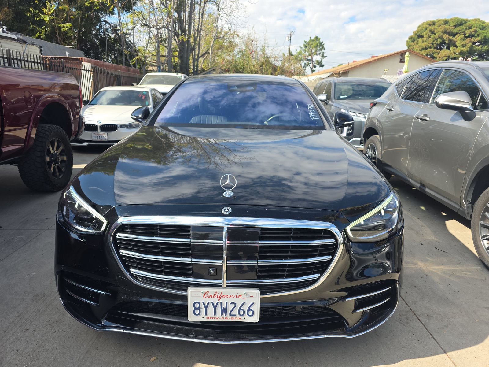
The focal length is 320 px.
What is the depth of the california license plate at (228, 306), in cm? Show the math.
Edges: (187, 304), (259, 305)
True size: about 31.0 cm
Apparent size = sqrt((259 - 187)^2 + (305 - 304)^2) = 72 px
Distance = focal length * true size / apparent size = 320 * 31.0 / 72 = 137.8 cm
